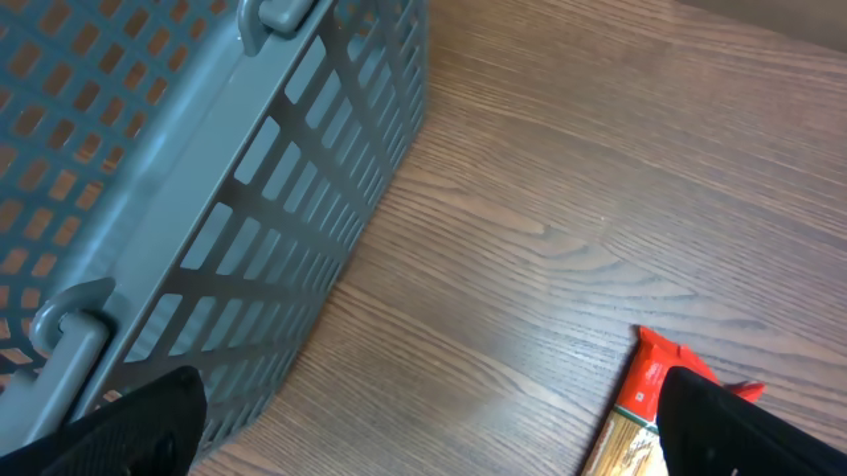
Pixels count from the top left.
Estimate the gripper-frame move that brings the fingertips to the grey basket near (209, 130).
left by 6.9 cm; up by 4.3 cm; forward by 6.8 cm
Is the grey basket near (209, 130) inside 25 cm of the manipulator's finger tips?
yes
